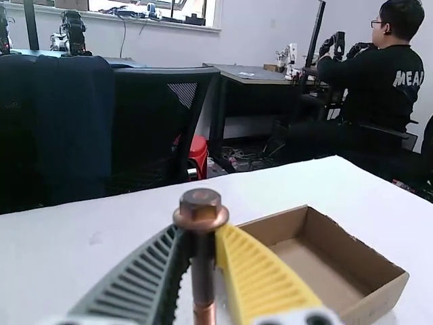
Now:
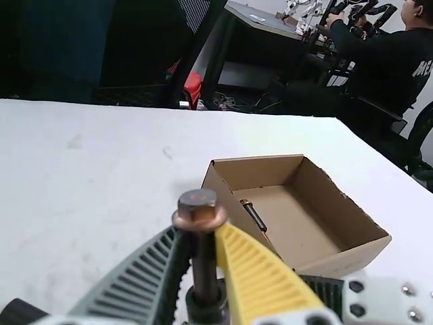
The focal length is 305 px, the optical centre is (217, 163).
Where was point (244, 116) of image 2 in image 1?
[247, 174]
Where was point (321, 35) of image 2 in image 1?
[309, 76]
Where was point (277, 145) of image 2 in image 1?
[283, 197]
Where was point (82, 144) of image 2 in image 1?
[102, 238]
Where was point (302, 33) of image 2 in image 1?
[291, 78]
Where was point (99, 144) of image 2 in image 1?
[117, 234]
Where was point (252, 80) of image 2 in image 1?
[254, 128]
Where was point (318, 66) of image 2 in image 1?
[313, 104]
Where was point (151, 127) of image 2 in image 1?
[162, 206]
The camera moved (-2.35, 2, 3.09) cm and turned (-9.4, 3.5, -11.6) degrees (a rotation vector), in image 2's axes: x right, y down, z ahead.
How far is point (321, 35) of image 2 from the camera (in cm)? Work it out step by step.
In image 1: (309, 76)
Lens distortion: small
Without the rotation = (309, 76) rotated by (9.4, -3.5, 11.6) degrees = (315, 41)
Parallax in x = 315 − 321 = -6 px, too small to triangulate
Estimated depth ≈ 190.2 cm
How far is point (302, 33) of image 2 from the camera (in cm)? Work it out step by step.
In image 1: (291, 78)
Lens distortion: small
Without the rotation = (291, 78) rotated by (9.4, -3.5, 11.6) degrees = (297, 39)
Parallax in y = 39 − 33 = 6 px, too small to triangulate
Estimated depth ≈ 199.2 cm
